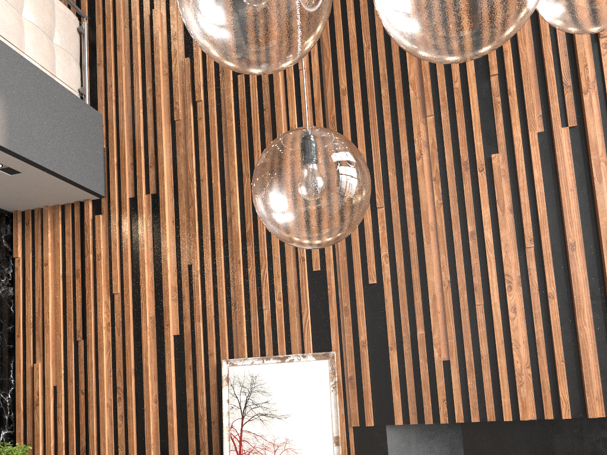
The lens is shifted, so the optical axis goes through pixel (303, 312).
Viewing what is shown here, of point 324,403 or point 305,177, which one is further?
point 324,403

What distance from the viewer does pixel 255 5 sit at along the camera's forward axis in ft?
2.29

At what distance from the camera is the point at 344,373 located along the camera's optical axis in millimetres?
3116

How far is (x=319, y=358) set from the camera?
3121 mm

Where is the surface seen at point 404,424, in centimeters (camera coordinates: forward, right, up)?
(312, 61, -68)

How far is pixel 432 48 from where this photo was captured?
27.8 inches

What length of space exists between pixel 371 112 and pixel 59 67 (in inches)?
81.1

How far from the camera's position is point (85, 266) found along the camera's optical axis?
11.9ft

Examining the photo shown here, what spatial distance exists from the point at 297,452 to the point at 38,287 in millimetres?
2201

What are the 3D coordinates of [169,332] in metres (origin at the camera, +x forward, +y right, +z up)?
(3.38, -0.88, -0.13)

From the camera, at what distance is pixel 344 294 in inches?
124

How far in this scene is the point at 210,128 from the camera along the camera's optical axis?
346cm

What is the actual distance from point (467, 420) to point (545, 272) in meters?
0.93

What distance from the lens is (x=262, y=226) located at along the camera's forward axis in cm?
331

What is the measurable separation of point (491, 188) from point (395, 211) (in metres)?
0.56

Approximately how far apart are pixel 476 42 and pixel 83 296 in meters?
3.42

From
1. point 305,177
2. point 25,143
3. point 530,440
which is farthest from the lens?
point 530,440

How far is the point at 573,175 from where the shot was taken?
289cm

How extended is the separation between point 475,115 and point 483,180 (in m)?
0.40

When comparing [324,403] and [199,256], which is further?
[199,256]

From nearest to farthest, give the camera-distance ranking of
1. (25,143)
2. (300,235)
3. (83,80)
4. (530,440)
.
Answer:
1. (300,235)
2. (25,143)
3. (530,440)
4. (83,80)

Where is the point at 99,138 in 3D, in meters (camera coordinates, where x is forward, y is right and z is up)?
(3.63, -1.42, 1.21)

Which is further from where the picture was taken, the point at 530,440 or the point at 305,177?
the point at 530,440
